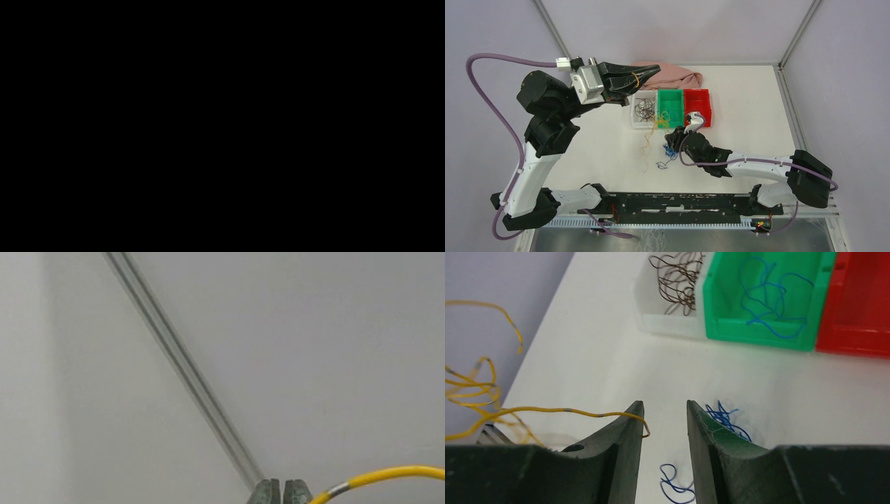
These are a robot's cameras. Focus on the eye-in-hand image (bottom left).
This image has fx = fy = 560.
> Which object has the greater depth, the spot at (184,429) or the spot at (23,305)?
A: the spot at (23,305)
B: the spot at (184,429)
B
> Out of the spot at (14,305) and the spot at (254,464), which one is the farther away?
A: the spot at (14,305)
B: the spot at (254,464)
B
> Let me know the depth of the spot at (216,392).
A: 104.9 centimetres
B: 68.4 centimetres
A
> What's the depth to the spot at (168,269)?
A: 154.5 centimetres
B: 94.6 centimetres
B
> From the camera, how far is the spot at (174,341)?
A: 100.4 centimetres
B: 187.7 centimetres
A
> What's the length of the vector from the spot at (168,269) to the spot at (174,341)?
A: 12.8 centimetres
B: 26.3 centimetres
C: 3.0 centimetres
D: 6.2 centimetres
A
